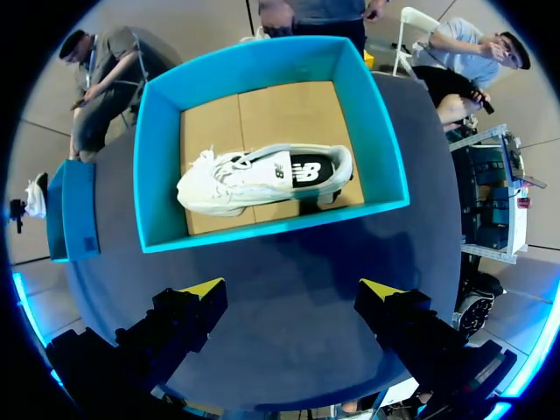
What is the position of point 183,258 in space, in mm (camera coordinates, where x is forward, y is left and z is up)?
(336, 232, -92)

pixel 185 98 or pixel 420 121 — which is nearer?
pixel 185 98

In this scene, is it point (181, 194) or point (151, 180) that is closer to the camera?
point (151, 180)

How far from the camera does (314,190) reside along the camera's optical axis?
229 mm

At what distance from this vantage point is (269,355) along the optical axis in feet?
1.134

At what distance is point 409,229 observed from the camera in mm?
345

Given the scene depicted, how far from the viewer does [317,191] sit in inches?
9.19

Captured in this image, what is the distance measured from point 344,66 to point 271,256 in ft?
1.281

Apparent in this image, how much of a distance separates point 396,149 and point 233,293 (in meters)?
0.383

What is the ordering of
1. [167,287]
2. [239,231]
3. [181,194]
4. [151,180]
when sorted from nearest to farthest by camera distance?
[239,231]
[151,180]
[181,194]
[167,287]

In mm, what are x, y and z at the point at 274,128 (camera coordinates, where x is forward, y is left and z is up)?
(332, 35, 170)

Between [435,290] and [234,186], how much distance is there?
53.3cm

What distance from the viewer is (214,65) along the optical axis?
218 mm

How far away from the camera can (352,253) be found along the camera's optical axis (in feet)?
1.126

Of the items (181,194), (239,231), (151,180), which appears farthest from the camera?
(181,194)

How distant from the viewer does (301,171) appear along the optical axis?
0.291 meters

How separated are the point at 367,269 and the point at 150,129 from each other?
0.493 meters

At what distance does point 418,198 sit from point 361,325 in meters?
0.320

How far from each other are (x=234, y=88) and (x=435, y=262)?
0.615m

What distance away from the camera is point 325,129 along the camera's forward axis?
0.334 m

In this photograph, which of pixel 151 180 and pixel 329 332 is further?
pixel 329 332

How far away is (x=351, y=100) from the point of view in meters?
0.279

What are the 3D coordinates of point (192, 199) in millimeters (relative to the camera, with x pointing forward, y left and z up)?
(269, 162, 26)
